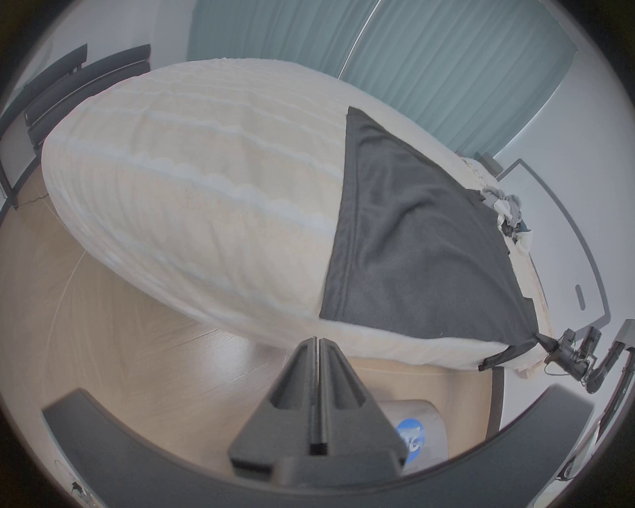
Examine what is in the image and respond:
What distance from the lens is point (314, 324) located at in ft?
0.51

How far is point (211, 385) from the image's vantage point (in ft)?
1.09

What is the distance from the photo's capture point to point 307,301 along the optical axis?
131 mm

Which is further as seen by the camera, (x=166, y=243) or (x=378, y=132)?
(x=378, y=132)

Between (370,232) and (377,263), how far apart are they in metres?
0.03

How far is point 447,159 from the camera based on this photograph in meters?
0.60

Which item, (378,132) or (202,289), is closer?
(202,289)

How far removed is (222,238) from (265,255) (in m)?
0.03

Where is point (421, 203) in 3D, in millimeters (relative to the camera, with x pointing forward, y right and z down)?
(197, 135, -65)

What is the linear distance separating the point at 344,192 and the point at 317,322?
123 mm

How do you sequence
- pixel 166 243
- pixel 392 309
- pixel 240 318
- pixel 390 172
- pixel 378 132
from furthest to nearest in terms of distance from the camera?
pixel 378 132 → pixel 390 172 → pixel 240 318 → pixel 392 309 → pixel 166 243

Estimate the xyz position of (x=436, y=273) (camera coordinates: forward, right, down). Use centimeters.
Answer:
(15.9, 12.6, 1.9)

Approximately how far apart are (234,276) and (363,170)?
0.17m

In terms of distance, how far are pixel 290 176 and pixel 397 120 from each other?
785mm

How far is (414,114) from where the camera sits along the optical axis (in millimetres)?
1158

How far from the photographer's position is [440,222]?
20.0cm

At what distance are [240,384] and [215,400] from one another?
84 millimetres

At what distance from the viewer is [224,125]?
144 mm

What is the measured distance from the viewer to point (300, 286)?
12.3 centimetres

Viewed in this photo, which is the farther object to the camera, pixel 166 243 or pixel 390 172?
pixel 390 172

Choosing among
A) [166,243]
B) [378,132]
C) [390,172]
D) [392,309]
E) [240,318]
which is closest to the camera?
[166,243]

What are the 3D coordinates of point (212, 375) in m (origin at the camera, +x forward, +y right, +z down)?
(0.344, -0.266, 0.312)

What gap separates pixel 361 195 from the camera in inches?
6.13
